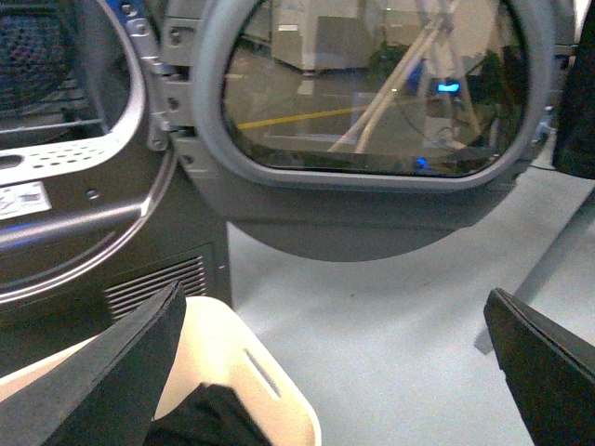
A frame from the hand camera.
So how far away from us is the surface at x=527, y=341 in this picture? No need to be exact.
8 centimeters

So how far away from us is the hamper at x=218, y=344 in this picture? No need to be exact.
51 centimeters

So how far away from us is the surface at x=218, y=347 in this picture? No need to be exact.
51 centimeters

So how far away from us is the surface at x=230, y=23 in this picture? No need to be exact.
35 centimeters

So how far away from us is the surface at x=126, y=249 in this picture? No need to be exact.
56 centimeters

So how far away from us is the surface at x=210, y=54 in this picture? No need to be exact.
36 centimeters

